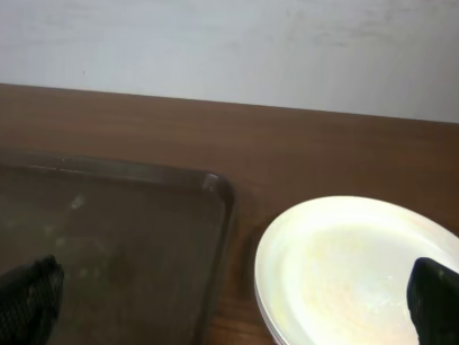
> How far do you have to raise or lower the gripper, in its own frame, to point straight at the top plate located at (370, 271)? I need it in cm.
Down 15.6 cm.
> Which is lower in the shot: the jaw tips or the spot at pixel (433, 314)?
The spot at pixel (433, 314).
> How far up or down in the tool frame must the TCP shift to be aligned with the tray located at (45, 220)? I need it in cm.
Down 14.6 cm.
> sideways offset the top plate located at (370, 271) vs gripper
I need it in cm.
Right 11.5 cm.
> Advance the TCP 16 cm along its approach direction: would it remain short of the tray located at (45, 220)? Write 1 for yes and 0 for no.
1
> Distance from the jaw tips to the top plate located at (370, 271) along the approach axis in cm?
Around 16.3 cm.
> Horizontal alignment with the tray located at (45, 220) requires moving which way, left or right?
Left.
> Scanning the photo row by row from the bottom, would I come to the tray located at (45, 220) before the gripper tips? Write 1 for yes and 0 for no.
0.
